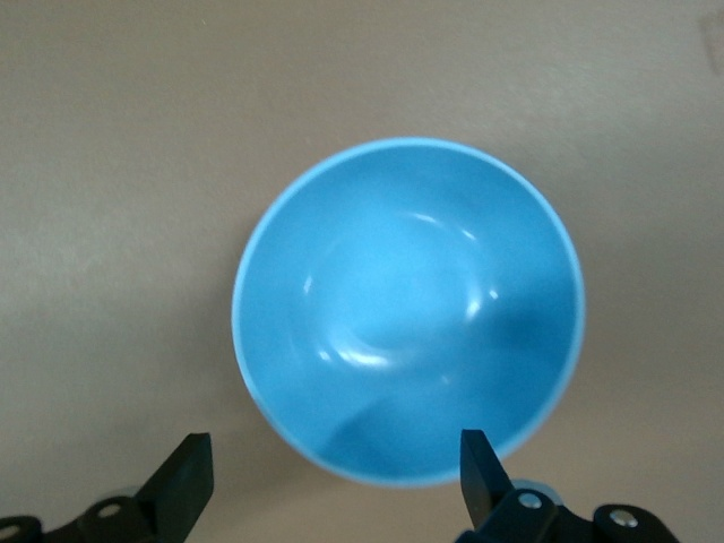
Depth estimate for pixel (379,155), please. Estimated at 16.6 centimeters.
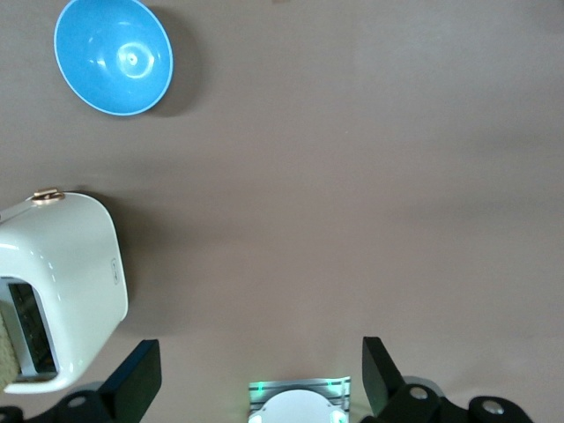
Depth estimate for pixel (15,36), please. Estimated at 43.6 centimeters.
